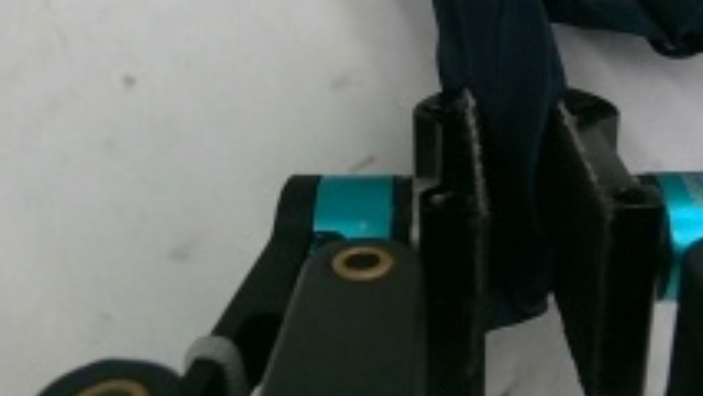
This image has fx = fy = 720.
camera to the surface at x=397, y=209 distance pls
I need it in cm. The camera is 8.2 centimeters from the surface at x=397, y=209.
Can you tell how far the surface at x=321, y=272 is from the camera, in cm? Approximately 6.9 centimeters.
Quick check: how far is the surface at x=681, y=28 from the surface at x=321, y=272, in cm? I'd say 7.4 centimeters.
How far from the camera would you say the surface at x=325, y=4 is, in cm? Roughly 12.5 centimeters.
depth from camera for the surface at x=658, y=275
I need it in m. 0.072 meters or so.
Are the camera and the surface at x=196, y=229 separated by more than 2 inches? yes
